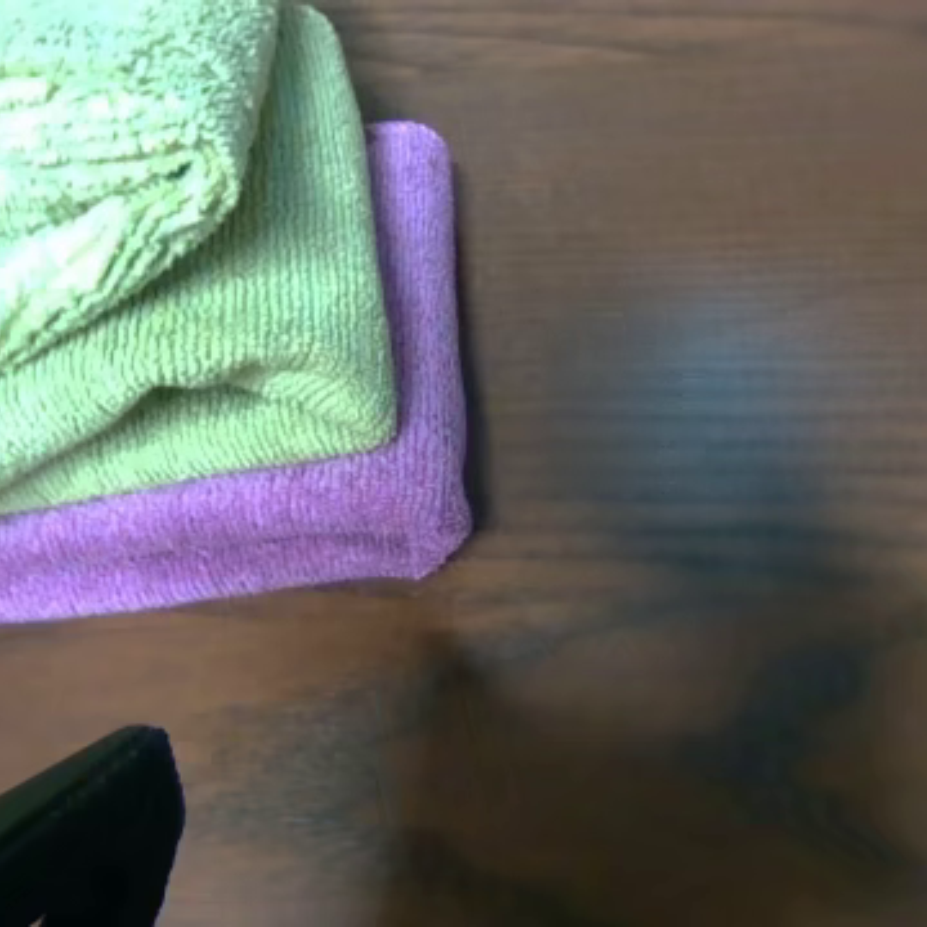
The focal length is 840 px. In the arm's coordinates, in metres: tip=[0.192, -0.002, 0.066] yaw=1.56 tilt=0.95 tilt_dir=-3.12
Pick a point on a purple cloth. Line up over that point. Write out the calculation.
Purple cloth: pixel (361, 516)
Where the gripper would land: (556, 826)
Offset right in the picture ≈ -0.038 m
Offset up in the picture ≈ 0.055 m
Picture right, in the arm's axes = (cos(yaw), sin(yaw)) = (cos(1.56), sin(1.56)) = (0.011, 1.000)
Picture up, in the arm's axes = (-sin(yaw), cos(yaw)) = (-1.000, 0.011)
Move = offset right × picture right + offset up × picture up = -0.038 × (0.011, 1.000) + 0.055 × (-1.000, 0.011) = (-0.055, -0.037) m
Goal = tip + move = (0.192, -0.002) + (-0.055, -0.037) = (0.137, -0.039) m
Distance to move = √((-0.055)² + (-0.037)²) = 0.066 m
Already lined up (within 0.02 m)? 0.066 ≥ 0.02, so no
